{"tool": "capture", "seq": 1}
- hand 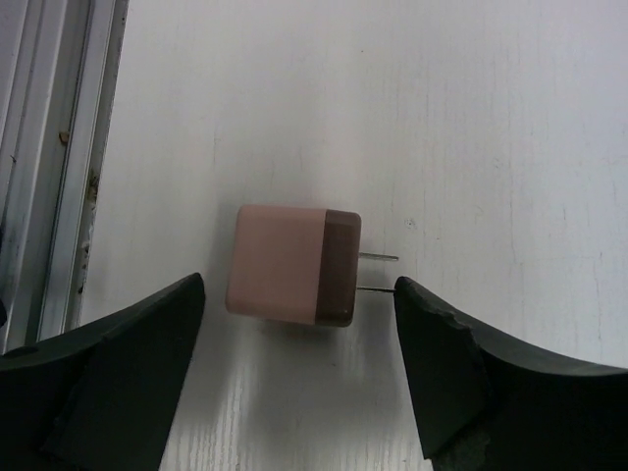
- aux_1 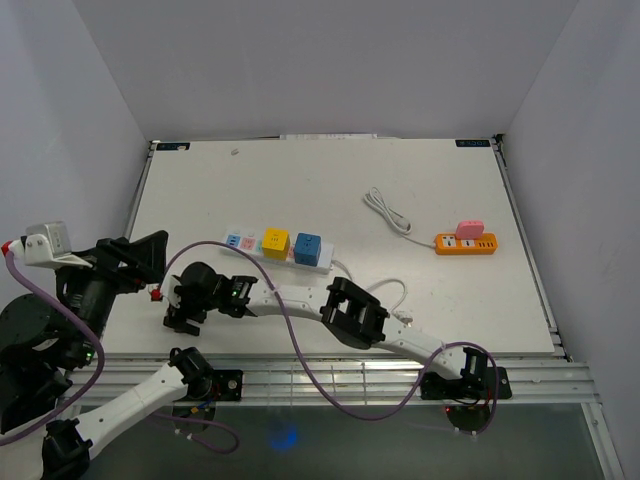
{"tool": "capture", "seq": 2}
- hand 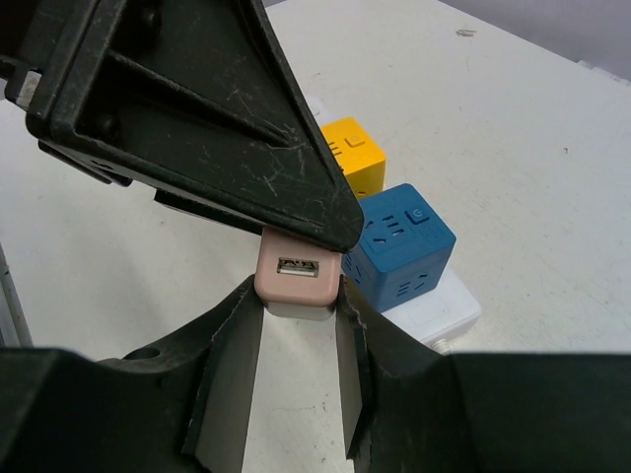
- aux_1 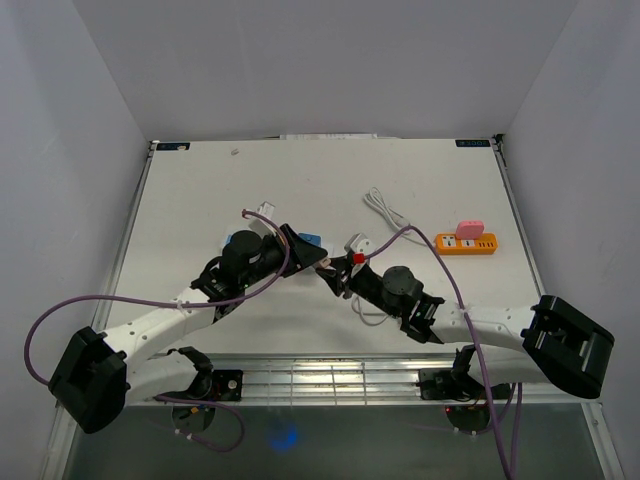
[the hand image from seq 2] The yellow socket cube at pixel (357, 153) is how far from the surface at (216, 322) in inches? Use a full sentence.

In the real scene, the surface at (216, 322) and the yellow socket cube at pixel (357, 153) are separated by 8.8 inches, point to point.

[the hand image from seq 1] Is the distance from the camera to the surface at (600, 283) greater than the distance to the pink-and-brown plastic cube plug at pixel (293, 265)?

yes

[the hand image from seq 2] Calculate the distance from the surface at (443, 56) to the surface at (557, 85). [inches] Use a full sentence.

The Euclidean distance from the surface at (443, 56) to the surface at (557, 85) measures 6.0 inches.

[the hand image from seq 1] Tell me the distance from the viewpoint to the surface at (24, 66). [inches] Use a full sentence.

The range from the camera to the surface at (24, 66) is 6.8 inches.

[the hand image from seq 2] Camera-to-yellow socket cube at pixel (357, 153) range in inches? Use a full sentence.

The picture puts the yellow socket cube at pixel (357, 153) at a depth of 11.5 inches.

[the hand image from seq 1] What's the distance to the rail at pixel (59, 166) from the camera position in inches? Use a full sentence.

Measured from the camera, the rail at pixel (59, 166) is 6.8 inches away.

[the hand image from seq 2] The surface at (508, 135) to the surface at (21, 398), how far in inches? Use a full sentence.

The vector from the surface at (508, 135) to the surface at (21, 398) has a length of 19.3 inches.

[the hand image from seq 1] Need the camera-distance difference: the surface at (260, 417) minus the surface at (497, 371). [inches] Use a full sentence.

Compared with the surface at (497, 371), the surface at (260, 417) is farther from the lens by 3.2 inches.

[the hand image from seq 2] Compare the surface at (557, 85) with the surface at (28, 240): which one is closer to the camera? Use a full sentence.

The surface at (557, 85) and the surface at (28, 240) differ in depth, and the closer of them is the surface at (28, 240).

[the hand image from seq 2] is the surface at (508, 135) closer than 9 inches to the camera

no

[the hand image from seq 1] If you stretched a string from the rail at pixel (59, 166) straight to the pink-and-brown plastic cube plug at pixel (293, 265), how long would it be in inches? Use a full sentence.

A straight line from the rail at pixel (59, 166) to the pink-and-brown plastic cube plug at pixel (293, 265) would be 4.9 inches long.

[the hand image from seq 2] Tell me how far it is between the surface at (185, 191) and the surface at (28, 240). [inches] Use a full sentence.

The surface at (185, 191) and the surface at (28, 240) sit about 14.1 inches from each other.

